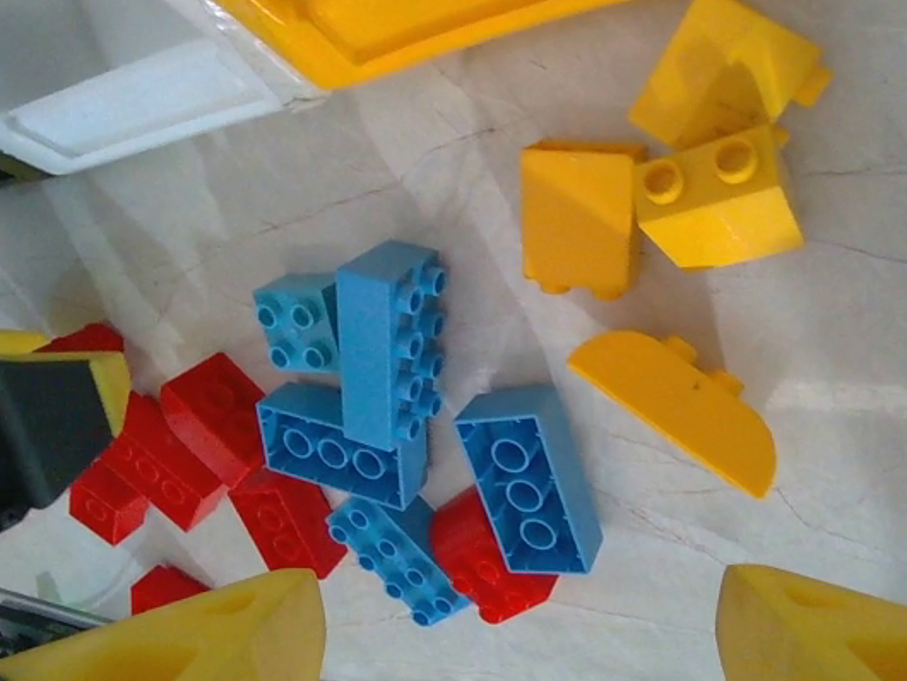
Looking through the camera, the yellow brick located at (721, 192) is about fifteen centimetres away.
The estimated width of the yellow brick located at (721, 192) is three centimetres.
